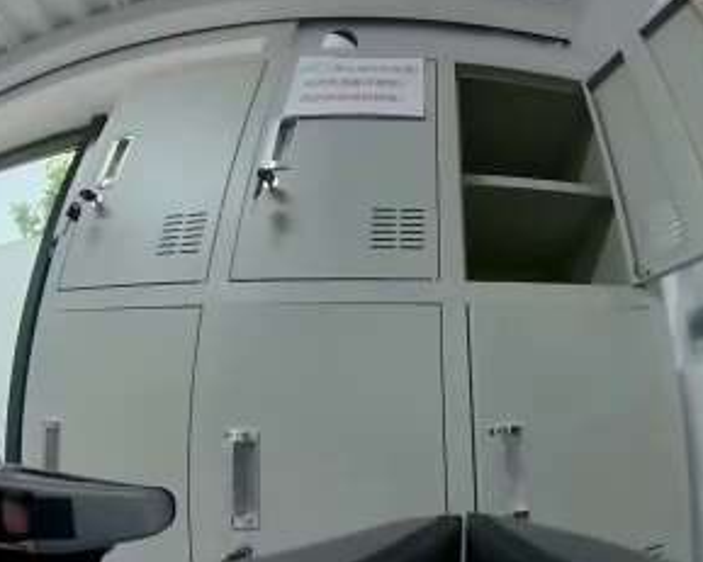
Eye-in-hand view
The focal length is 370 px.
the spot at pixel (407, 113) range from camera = 21.6 inches
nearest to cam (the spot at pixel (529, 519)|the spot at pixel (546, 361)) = the spot at pixel (529, 519)
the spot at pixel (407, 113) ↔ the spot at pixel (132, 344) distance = 19.4 inches
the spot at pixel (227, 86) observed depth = 24.4 inches
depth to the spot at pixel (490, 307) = 16.3 inches
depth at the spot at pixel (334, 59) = 24.3 inches
